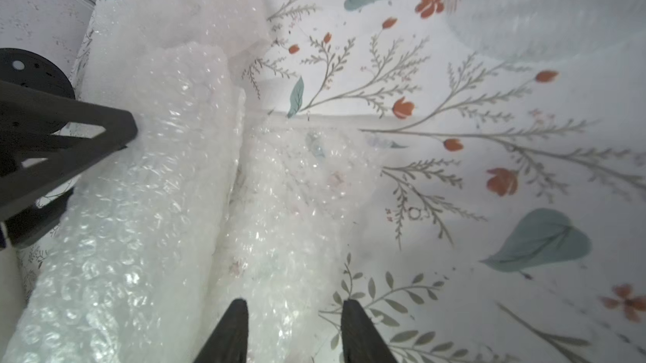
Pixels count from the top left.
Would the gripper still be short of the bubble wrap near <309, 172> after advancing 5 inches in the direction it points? no
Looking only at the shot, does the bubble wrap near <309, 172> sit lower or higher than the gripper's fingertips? higher
